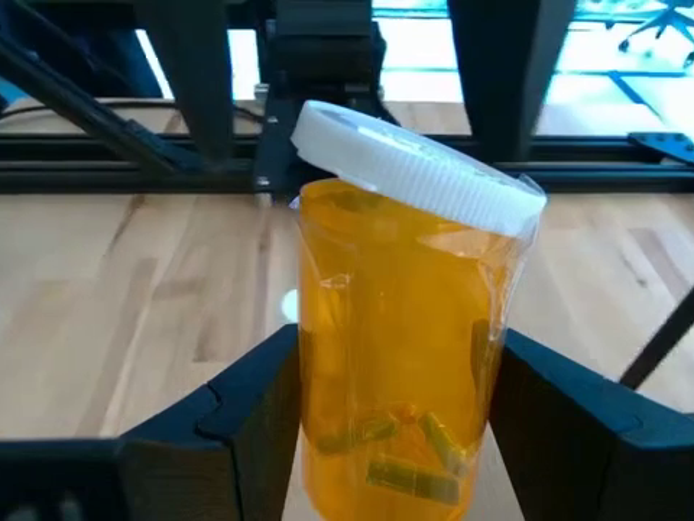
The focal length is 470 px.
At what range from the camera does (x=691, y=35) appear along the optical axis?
3.09 meters

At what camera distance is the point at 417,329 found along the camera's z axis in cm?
8.0

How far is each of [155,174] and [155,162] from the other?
0.01 meters

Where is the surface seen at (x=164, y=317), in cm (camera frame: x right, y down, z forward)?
(-12.6, 3.9, 32.4)

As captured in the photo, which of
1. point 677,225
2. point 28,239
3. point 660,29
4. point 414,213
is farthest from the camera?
point 660,29

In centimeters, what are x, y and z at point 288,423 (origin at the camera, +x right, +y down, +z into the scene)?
(-1.1, 3.0, 8.7)

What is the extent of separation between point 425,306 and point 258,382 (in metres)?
0.03

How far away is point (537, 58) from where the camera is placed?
87 millimetres

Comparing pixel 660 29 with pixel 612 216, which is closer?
pixel 612 216

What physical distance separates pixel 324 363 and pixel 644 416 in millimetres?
51

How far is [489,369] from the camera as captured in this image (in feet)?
0.29

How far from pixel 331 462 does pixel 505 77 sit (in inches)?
3.23

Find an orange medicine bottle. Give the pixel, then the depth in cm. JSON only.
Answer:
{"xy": [401, 348], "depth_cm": 8.1}

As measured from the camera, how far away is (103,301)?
1.089 ft

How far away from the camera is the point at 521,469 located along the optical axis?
83 millimetres

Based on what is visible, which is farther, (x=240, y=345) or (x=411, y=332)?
(x=240, y=345)

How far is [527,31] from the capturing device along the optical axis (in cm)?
8.7

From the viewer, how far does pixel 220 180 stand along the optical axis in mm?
415
